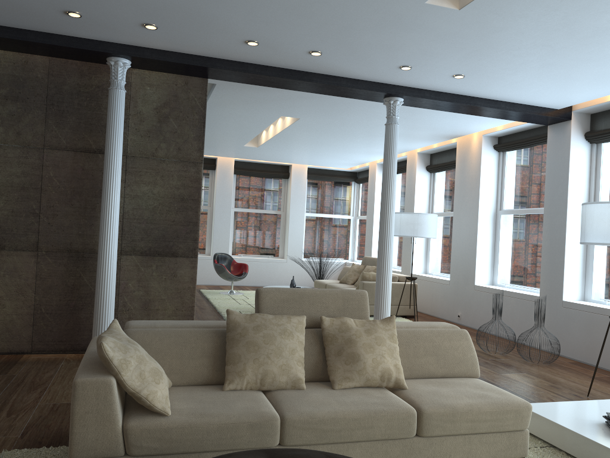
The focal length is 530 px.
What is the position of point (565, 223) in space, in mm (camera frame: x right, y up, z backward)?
(3198, 62, -6497)

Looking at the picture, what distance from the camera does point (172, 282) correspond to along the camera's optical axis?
5520mm

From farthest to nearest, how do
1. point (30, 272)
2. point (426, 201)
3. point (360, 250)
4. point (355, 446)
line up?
point (360, 250), point (426, 201), point (30, 272), point (355, 446)

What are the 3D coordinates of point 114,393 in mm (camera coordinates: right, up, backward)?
(-892, -769, -2476)

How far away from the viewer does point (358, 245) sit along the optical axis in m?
13.5

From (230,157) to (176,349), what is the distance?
9.72 m

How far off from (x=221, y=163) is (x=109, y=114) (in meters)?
7.37

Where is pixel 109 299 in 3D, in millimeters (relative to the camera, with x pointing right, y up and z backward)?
(-1869, -676, -5062)

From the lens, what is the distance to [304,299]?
3494 millimetres

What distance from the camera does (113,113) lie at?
5058 millimetres

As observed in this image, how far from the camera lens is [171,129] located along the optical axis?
18.1 ft

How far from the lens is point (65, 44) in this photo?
189 inches

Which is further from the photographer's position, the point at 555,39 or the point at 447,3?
the point at 555,39

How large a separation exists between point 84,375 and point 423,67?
162 inches

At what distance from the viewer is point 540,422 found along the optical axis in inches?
139

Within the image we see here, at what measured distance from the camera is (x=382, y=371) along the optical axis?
3.24 m

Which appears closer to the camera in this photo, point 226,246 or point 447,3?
point 447,3

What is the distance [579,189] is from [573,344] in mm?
1888

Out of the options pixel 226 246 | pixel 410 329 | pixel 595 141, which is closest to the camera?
pixel 410 329

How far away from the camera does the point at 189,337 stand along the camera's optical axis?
10.5ft

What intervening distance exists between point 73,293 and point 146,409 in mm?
3015

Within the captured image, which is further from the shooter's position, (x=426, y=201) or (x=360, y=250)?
(x=360, y=250)

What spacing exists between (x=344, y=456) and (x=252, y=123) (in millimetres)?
6579
